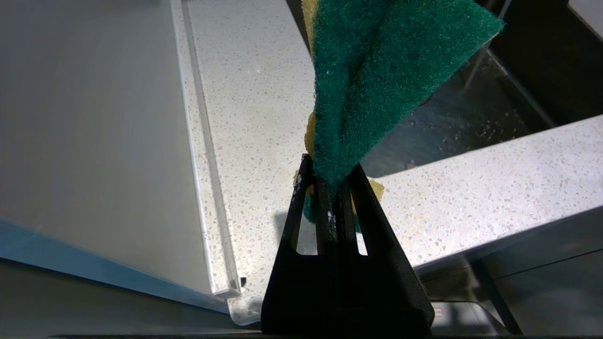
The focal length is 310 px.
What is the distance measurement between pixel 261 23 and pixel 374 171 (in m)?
0.33

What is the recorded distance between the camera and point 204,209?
29.5cm

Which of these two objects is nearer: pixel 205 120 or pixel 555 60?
pixel 205 120

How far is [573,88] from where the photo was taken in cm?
58.5

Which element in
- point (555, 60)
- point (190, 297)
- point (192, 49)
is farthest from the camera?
point (555, 60)

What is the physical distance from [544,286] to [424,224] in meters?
0.73

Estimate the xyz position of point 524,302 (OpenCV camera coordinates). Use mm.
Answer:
(641, 371, 875)

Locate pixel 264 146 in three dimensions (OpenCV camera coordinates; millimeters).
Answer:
(-46, -34, 379)

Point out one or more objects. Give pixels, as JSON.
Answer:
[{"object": "sponge", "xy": [377, 70]}]

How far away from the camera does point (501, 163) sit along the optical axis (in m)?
0.36

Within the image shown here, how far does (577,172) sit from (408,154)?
0.959 ft

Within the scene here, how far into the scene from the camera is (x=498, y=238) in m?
0.32

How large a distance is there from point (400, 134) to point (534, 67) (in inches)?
12.74

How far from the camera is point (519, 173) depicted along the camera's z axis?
0.35 meters

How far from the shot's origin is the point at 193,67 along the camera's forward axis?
0.39 meters

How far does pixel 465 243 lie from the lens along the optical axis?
31.2 cm

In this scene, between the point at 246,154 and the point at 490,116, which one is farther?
the point at 490,116

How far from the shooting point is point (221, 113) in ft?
1.31
